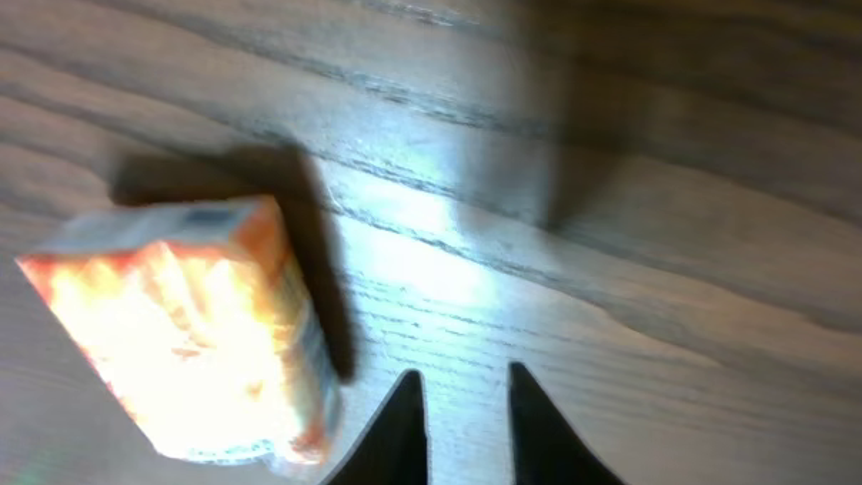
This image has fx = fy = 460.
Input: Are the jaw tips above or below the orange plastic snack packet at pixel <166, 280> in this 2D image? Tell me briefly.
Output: In the 2D image, the jaw tips are below the orange plastic snack packet at pixel <166, 280>.
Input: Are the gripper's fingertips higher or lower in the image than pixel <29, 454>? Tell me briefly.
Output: In the image, the gripper's fingertips appear higher than pixel <29, 454>.
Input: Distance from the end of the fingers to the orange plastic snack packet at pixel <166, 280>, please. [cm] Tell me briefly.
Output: 6.4 centimeters from the fingertips.
